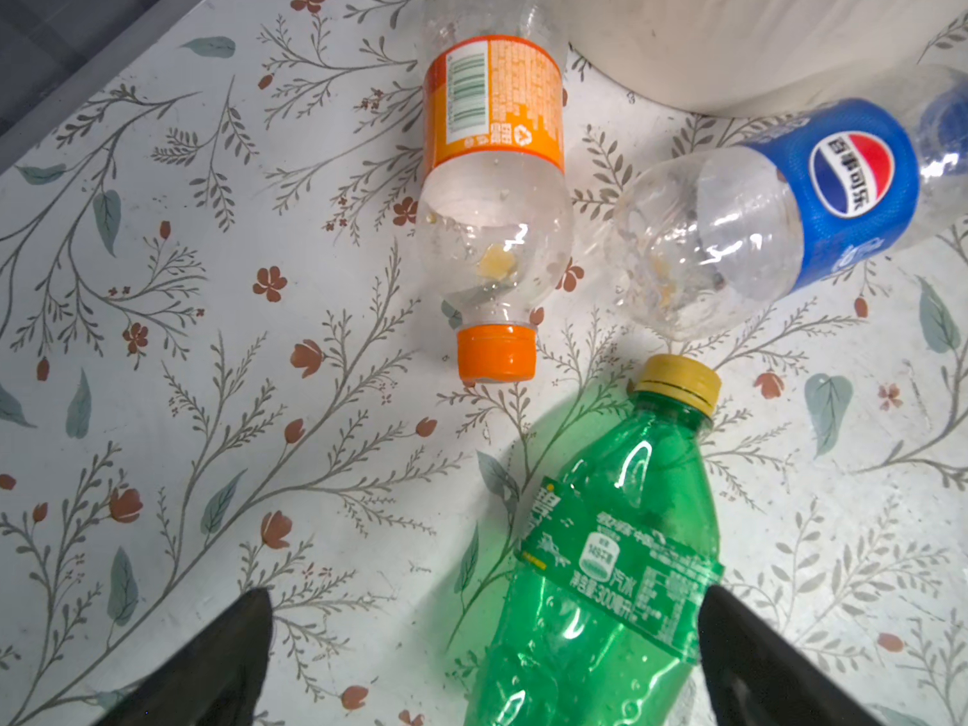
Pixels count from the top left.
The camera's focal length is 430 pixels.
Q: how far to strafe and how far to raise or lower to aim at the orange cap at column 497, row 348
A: Adjust 0.7 cm to the right and 2.4 cm up.
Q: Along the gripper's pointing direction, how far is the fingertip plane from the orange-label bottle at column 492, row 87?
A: 11.3 cm or so.
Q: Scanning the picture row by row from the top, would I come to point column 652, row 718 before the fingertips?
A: No.
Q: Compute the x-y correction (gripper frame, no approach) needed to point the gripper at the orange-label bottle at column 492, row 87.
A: In the gripper's own frame, pointing the fingers straight at the orange-label bottle at column 492, row 87 calls for a shift of 0.6 cm to the right and 10.1 cm up.
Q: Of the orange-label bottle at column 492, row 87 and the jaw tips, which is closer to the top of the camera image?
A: The orange-label bottle at column 492, row 87 is closer to the top edge than the jaw tips.
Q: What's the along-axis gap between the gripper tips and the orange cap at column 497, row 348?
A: The orange cap at column 497, row 348: 7.9 cm.
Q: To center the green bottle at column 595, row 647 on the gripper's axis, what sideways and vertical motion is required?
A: The sideways and vertical offset from the gripper's axis to the green bottle at column 595, row 647 is 3.9 cm to the right and 5.6 cm down.
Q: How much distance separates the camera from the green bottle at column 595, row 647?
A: Close to 14.5 cm.
